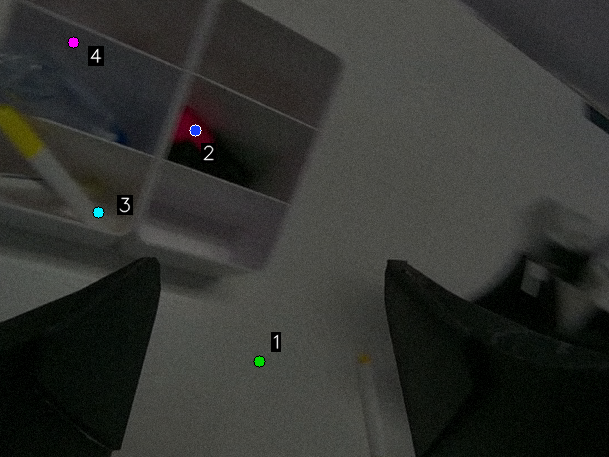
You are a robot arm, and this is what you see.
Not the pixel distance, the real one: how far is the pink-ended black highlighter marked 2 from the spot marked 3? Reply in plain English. Measured in 3D, the distance from the pink-ended black highlighter marked 2 to the spot marked 3 is 8.8 cm.
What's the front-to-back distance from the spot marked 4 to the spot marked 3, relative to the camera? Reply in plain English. From the viewpoint, the spot marked 3 is farther than the spot marked 4 by approximately 5.6 cm.
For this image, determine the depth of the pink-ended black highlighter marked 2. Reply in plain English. The pink-ended black highlighter marked 2 is at a depth of 29.7 cm.
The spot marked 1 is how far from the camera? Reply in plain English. Along the camera's viewing axis, the spot marked 1 is 37.1 cm out.
